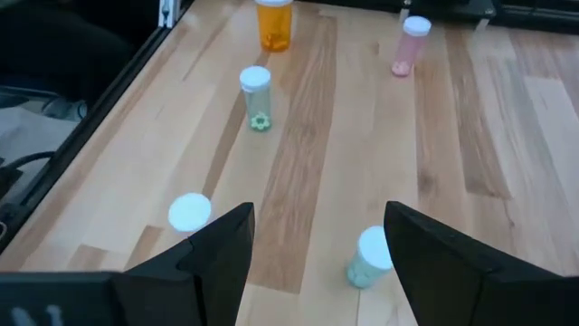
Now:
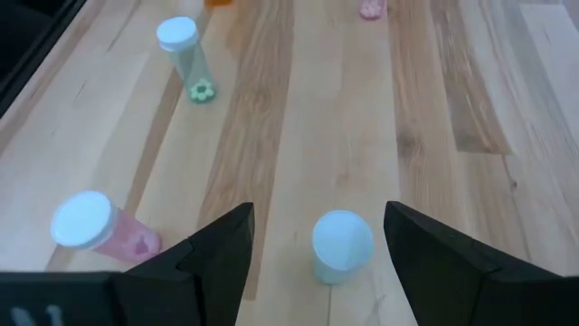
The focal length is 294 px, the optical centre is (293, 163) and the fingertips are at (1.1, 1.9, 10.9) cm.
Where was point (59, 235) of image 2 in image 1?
[175, 223]
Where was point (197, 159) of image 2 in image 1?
[255, 177]
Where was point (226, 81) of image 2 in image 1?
[279, 116]
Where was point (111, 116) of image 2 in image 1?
[185, 135]
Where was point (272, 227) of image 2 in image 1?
[315, 239]
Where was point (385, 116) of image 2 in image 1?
[409, 157]
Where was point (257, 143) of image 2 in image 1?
[304, 168]
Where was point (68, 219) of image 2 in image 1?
[181, 212]
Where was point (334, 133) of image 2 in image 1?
[366, 167]
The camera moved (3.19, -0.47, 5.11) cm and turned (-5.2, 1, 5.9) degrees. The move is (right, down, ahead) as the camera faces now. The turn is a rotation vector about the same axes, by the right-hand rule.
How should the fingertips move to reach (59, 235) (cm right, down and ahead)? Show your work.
Match in image 1: (175, 223)
Lens distortion: small
Without the rotation = (175, 223) rotated by (5.2, -1, -5.9) degrees = (176, 208)
Parallax in x = 176 - 59 = 117 px
Pixels from centre = 176 - 293 = -117 px
Depth = (focal length * move right - pixels from centre * move ahead) / parallax = (294 * 3.19 - (-117) * 5.11) / 117 = (937.86 - (-597.87)) / 117 = 1535.73 / 117 = 13.1 cm
Right of the camera ≈ -10.6 cm
Down from the camera ≈ 3.3 cm
Offset = (right, down, depth) - fingertips = (-10.6, 3.3, 13.1) - (1.1, 1.9, 10.9) = (-11.7, 1.4, 2.2) cm
Is that point where the fingertips would close? no
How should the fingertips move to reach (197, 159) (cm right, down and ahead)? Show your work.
Match in image 1: (255, 177)
Lens distortion: small
Without the rotation = (255, 177) rotated by (5.2, -1, -5.9) degrees = (250, 154)
Parallax in x = 250 - 197 = 53 px
Pixels from centre = 250 - 293 = -43 px
Depth = (focal length * move right - pixels from centre * move ahead) / parallax = (294 * 3.19 - (-43) * 5.11) / 53 = (937.86 - (-219.73)) / 53 = 1157.59 / 53 = 21.8 cm
Right of the camera = (x - centre x) * depth / focal length = (197 - 293) * 21.8 / 294 = -7.1 cm
Down from the camera = (y - centre y) * depth / focal length = (159 - 163) * 21.8 / 294 = -0.3 cm
Offset = (right, down, depth) - fingertips = (-7.1, -0.3, 21.8) - (1.1, 1.9, 10.9) = (-8.2, -2.2, 10.9) cm
Is that point where the fingertips would close? no
